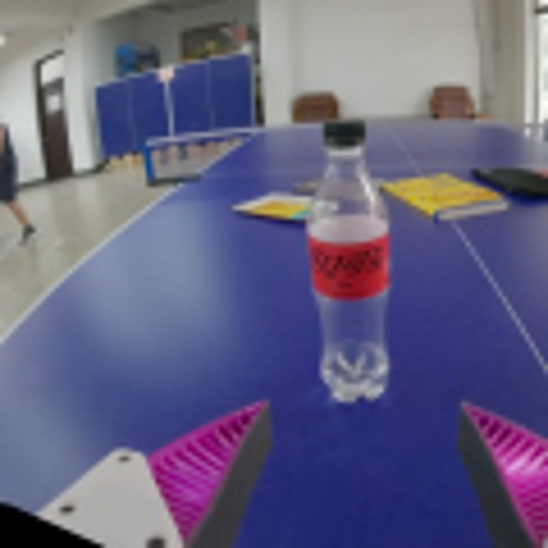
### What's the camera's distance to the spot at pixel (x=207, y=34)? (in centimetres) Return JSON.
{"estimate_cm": 781.1}

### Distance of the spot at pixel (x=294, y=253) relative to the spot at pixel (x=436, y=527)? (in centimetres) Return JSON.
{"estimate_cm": 51.7}

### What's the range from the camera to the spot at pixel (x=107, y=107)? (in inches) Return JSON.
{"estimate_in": 255.5}

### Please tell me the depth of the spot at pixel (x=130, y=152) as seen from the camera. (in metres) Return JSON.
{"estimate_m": 6.837}

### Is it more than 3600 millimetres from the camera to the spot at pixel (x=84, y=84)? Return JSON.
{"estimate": true}

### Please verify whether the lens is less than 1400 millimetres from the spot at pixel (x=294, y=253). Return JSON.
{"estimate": true}

